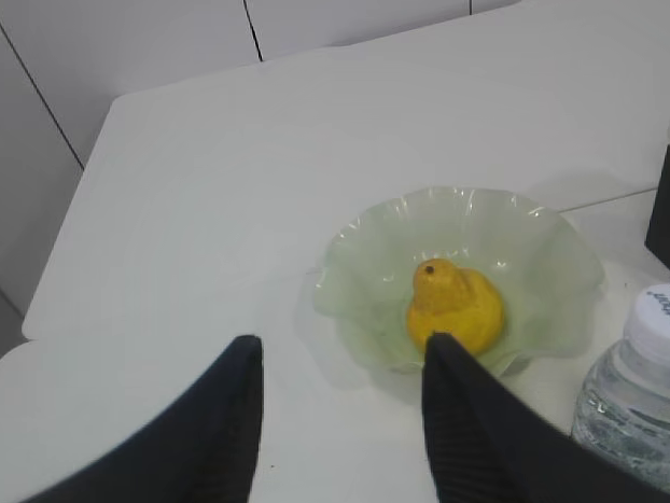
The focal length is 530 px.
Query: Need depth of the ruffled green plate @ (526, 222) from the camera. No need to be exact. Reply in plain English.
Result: Around 46 cm.
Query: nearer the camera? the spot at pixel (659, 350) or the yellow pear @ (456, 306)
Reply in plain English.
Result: The spot at pixel (659, 350) sits closer.
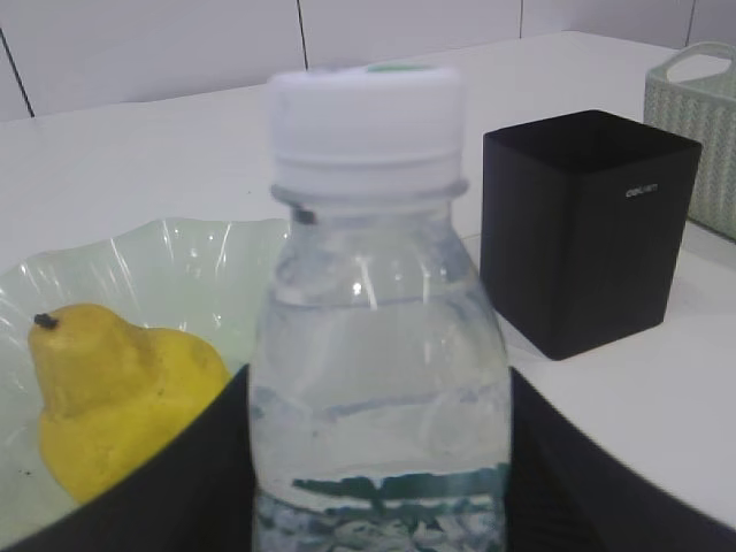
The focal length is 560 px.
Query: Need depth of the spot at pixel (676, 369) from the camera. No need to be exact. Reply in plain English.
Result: Around 28 cm.
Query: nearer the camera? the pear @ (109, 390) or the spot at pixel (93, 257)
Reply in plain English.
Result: The pear @ (109, 390) sits closer.
